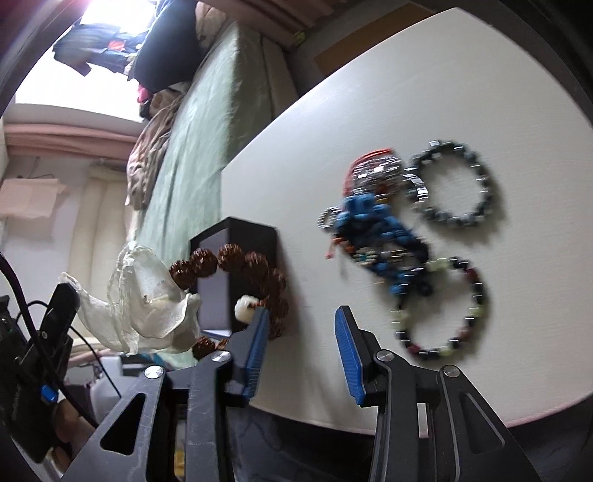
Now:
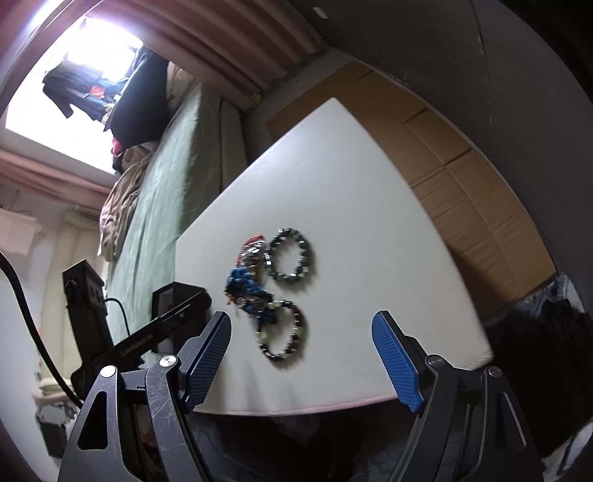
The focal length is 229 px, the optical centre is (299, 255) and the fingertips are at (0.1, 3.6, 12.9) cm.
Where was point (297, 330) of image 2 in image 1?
[478, 310]
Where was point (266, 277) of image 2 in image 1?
[408, 215]
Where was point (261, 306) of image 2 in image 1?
[402, 263]
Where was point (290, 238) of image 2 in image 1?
[453, 156]
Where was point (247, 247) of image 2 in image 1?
[365, 166]
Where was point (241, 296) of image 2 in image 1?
[364, 245]
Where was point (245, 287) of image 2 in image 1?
[376, 229]
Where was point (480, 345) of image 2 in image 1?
out of view
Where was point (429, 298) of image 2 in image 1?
out of view
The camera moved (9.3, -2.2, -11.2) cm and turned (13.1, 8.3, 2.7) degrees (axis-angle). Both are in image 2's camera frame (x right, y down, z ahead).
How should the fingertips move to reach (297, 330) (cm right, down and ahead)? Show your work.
Match in image 1: (478, 310)
Lens distortion: too large to triangulate
Estimated depth ~ 22.0 cm
Right of the camera ~ -0.2 cm
Down from the camera ~ 7.5 cm
Offset = (right, down, depth) - fingertips = (-0.2, 7.5, 22.0) - (0.1, 3.6, 12.9) = (-0.3, 3.9, 9.1) cm
Between the fingers? no
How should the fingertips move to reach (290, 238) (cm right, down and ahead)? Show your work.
Match in image 1: (453, 156)
Lens distortion: too large to triangulate
Estimated depth ~ 25.9 cm
Right of the camera = (x - centre x) * depth / focal length = (290 - 299) * 25.9 / 229 = -1.0 cm
Down from the camera = (y - centre y) * depth / focal length = (238 - 255) * 25.9 / 229 = -1.9 cm
Offset = (right, down, depth) - fingertips = (-1.0, -1.9, 25.9) - (0.1, 3.6, 12.9) = (-1.1, -5.5, 13.0) cm
Between the fingers? no
